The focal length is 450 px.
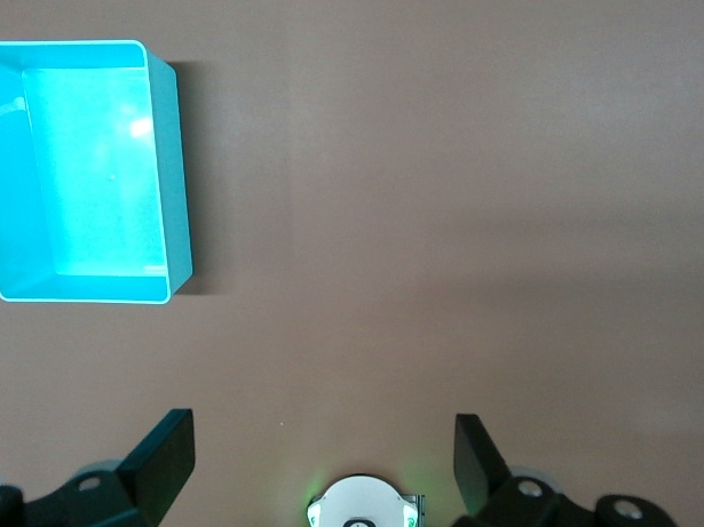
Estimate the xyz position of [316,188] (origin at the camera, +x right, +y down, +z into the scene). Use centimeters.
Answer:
(-5.1, -10.9, 64.2)

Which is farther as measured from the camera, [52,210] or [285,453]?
[285,453]

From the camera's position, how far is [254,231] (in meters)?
0.66

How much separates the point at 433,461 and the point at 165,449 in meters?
0.69

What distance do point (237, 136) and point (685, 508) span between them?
3.074 feet

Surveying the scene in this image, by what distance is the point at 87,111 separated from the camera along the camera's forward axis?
63.2cm

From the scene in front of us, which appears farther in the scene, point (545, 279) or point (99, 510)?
point (545, 279)

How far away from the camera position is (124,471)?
0.12 meters

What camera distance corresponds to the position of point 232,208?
654 mm

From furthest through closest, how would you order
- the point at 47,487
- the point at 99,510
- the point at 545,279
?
the point at 47,487 → the point at 545,279 → the point at 99,510

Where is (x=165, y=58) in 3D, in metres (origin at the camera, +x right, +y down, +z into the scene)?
(-0.257, -0.282, 0.611)

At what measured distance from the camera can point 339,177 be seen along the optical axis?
2.091 feet

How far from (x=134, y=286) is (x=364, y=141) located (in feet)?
1.28

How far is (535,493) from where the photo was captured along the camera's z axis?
0.10 meters

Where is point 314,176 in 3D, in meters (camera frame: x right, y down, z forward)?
(-0.054, -0.125, 0.639)

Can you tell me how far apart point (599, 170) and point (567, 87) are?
0.12 meters

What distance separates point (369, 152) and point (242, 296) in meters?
0.29

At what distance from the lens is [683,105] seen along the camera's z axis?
596 mm

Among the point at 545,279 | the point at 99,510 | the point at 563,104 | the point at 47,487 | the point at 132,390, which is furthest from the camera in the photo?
the point at 47,487

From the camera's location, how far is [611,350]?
0.68 meters

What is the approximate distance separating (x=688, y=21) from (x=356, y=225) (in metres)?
0.50

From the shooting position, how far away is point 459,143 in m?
0.62

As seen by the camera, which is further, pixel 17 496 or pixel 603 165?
pixel 603 165
